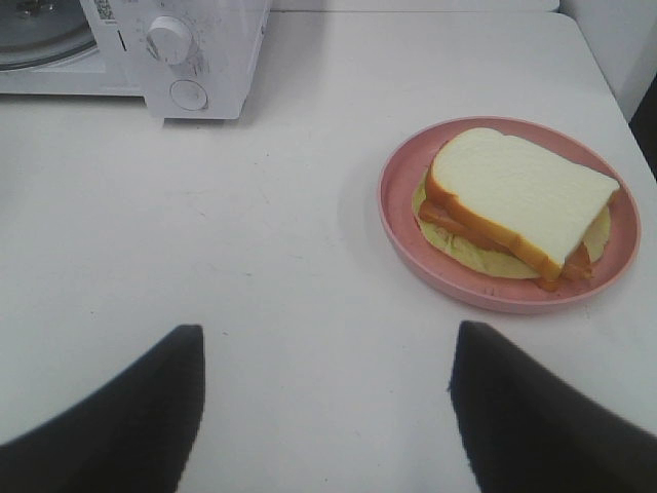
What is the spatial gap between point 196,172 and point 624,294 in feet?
1.27

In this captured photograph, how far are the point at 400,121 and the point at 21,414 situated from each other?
0.42 m

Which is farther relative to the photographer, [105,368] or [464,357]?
[105,368]

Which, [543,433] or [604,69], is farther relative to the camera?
[604,69]

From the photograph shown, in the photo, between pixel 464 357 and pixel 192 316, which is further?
pixel 192 316

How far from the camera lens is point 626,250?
1.317ft

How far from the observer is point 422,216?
419 mm

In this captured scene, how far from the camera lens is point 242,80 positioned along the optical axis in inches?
20.40

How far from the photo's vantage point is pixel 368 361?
372 millimetres

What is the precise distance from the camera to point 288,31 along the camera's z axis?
662mm

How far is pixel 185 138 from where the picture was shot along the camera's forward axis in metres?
0.53

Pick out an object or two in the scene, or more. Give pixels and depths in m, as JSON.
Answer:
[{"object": "sandwich", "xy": [512, 195], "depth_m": 0.393}, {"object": "round pink plate", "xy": [401, 241], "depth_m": 0.424}]

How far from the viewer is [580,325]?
1.274ft

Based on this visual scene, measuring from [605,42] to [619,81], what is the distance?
6.4 centimetres

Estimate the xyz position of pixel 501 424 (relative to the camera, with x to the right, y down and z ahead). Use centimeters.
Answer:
(3.2, 3.6, 9.5)

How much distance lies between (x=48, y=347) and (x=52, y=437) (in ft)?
1.19

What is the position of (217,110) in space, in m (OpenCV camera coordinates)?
(-0.112, -0.118, 0.515)

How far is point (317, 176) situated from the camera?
19.43 inches
